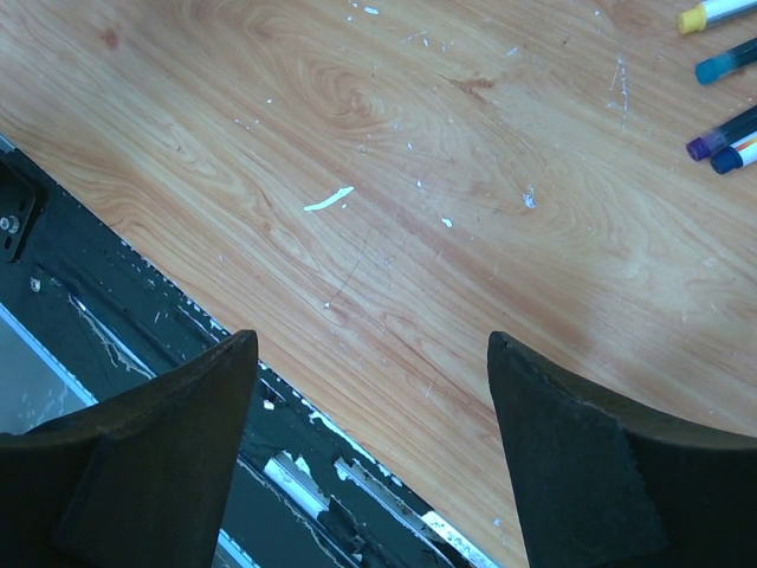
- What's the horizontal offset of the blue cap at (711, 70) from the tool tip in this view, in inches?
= right by 5.9
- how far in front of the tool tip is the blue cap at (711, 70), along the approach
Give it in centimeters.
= 11.3
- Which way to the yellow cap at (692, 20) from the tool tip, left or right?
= right
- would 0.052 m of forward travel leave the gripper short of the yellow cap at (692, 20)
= Yes.
